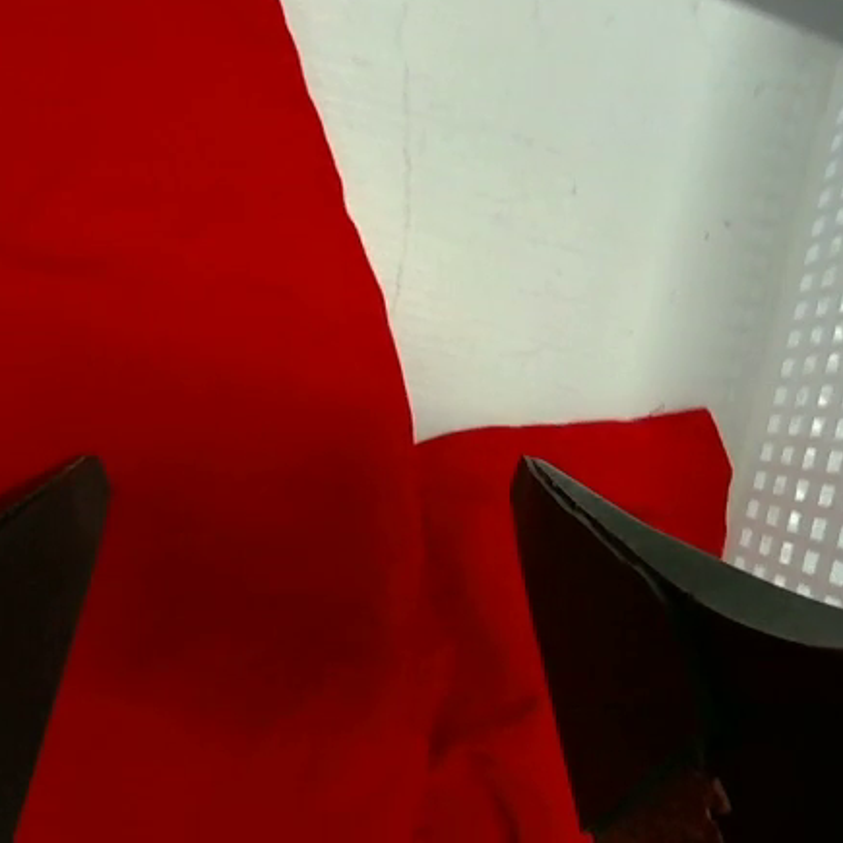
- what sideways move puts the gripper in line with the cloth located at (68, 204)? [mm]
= left: 76
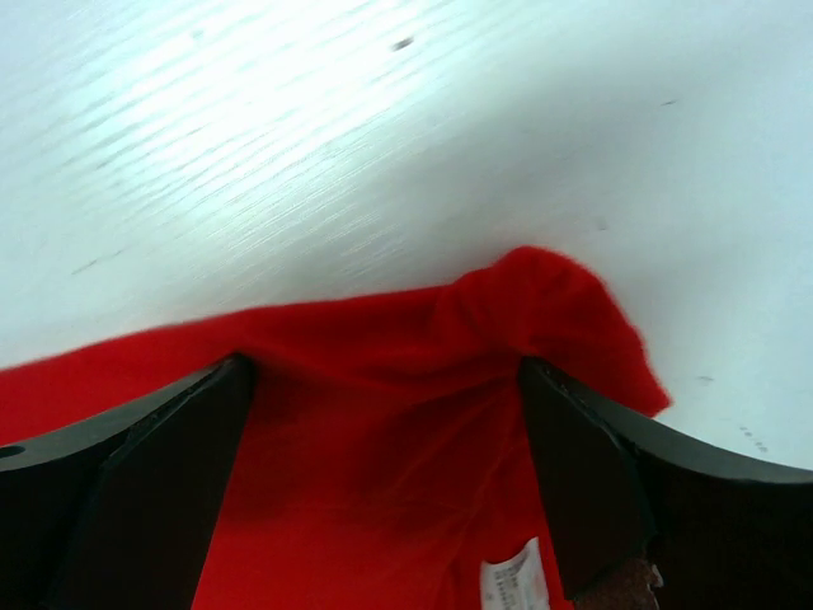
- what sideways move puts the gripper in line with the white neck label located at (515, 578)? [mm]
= right: 44
